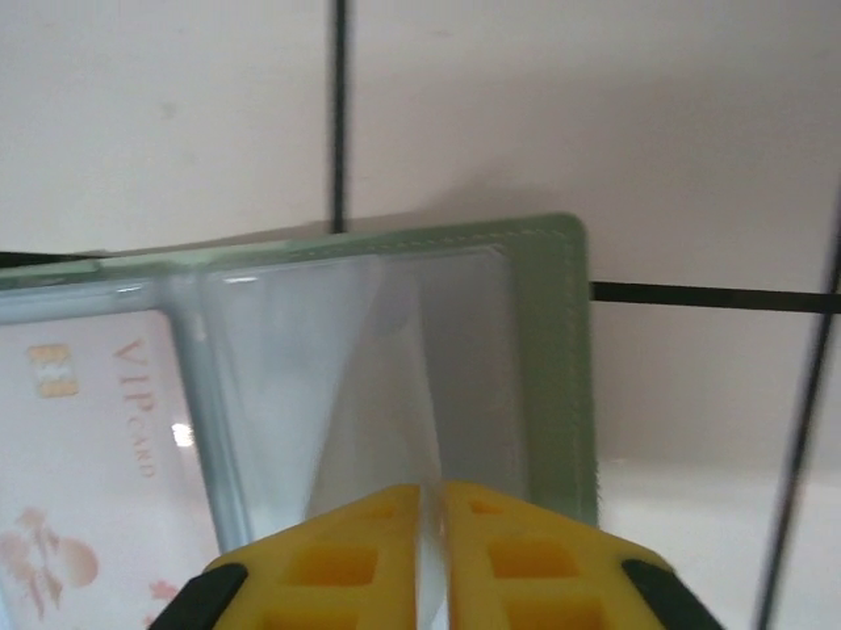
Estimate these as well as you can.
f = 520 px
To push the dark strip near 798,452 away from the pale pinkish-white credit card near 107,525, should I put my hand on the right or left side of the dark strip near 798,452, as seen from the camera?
left

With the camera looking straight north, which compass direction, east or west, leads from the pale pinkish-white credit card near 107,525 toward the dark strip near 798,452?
east

